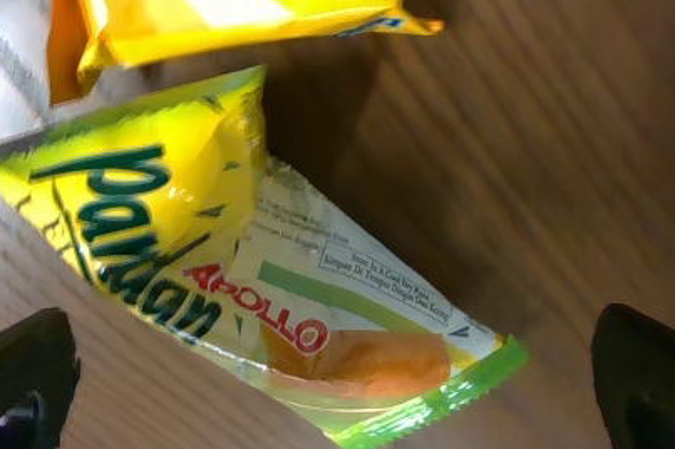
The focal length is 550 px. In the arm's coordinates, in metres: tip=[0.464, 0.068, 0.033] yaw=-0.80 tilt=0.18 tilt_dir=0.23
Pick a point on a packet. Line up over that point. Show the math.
Packet: pixel (193, 228)
Where the gripper would land: (317, 300)
Error right in the image: about -0.022 m
Error up in the image: about 0.021 m
Image right, in the arm's axes = (cos(yaw), sin(yaw)) = (cos(-0.80), sin(-0.80)) = (0.697, -0.717)
Image up, in the arm's axes = (-sin(yaw), cos(yaw)) = (0.717, 0.697)
Move = error right * image right + error up * image up = -0.022 * (0.697, -0.717) + 0.021 * (0.717, 0.697) = (0.000, 0.030) m
Target = tip + move = (0.464, 0.068) + (0.000, 0.030) = (0.464, 0.098) m
Distance to move = sqrt(0.000^2 + 0.030^2) = 0.030 m
Already lined up (within 0.02 m)? 0.030 >= 0.02, so no
